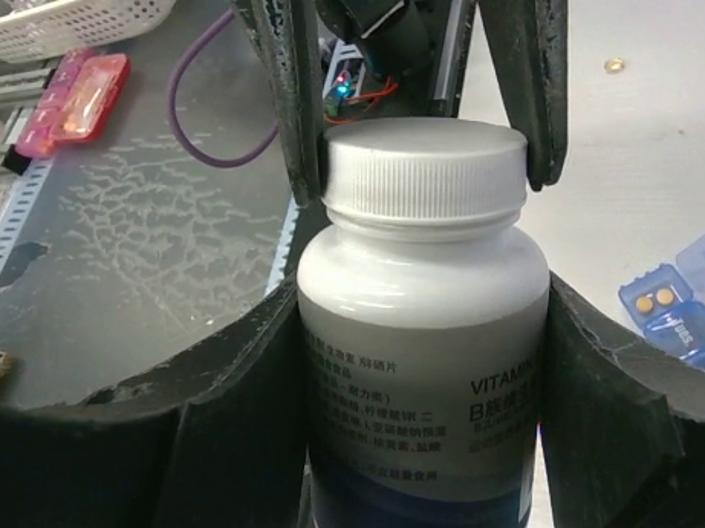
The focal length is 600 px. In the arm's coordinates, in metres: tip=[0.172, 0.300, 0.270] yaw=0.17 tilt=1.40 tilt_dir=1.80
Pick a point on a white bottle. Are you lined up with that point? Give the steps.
White bottle: at (422, 286)
Where the gripper would land if lowered vertically: (426, 279)
Error right in the picture ~ 0.015 m
Error up in the picture ~ -0.021 m
Picture right, in the arm's axes = (cos(yaw), sin(yaw)) = (cos(0.17), sin(0.17)) = (0.986, 0.169)
Picture up, in the arm's axes = (-sin(yaw), cos(yaw)) = (-0.169, 0.986)
Move = error right * picture right + error up * picture up = 0.015 * (0.986, 0.169) + (-0.021) * (-0.169, 0.986) = (0.018, -0.018) m
New position = tip + move = (0.172, 0.300) + (0.018, -0.018) = (0.190, 0.282) m
Distance to move = sqrt(0.018**2 + (-0.018)**2) = 0.025 m
Lined up (within 0.02 m)? 0.025 >= 0.02, so no
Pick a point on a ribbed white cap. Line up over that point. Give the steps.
Ribbed white cap: at (398, 170)
Where the gripper would land if lowered vertically: (426, 279)
Error right in the picture ~ 0.014 m (measured parallel to the ground, though from here the point appears left of the landing spot)
Error up in the picture ~ -0.005 m (measured parallel to the ground, though from here the point appears above the landing spot)
Picture right, in the arm's axes = (cos(yaw), sin(yaw)) = (cos(0.17), sin(0.17)) = (0.986, 0.169)
Picture up, in the arm's axes = (-sin(yaw), cos(yaw)) = (-0.169, 0.986)
Move = error right * picture right + error up * picture up = 0.014 * (0.986, 0.169) + (-0.005) * (-0.169, 0.986) = (0.015, -0.003) m
New position = tip + move = (0.172, 0.300) + (0.015, -0.003) = (0.187, 0.297) m
Distance to move = sqrt(0.015**2 + (-0.003)**2) = 0.015 m
Already lined up (within 0.02 m)? 0.015 < 0.02, so yes
